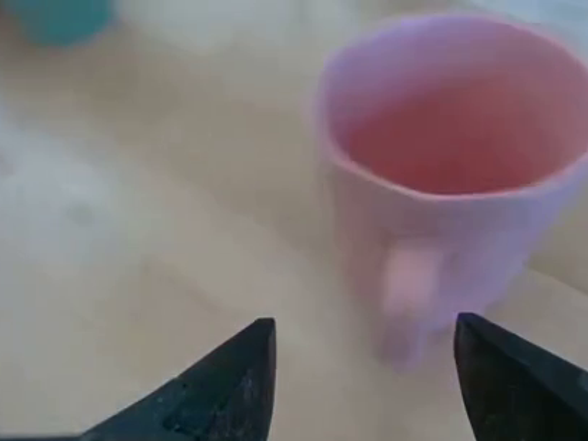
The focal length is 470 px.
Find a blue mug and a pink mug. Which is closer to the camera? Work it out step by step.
Blue mug: at (59, 22), depth ≈ 35.0 cm
Pink mug: at (465, 114), depth ≈ 18.6 cm
Comparison: 18.6 < 35.0
Closer: pink mug
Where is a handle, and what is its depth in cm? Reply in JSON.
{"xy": [414, 256], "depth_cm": 14.2}
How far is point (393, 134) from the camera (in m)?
0.190
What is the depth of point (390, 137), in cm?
19.0
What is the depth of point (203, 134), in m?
0.290
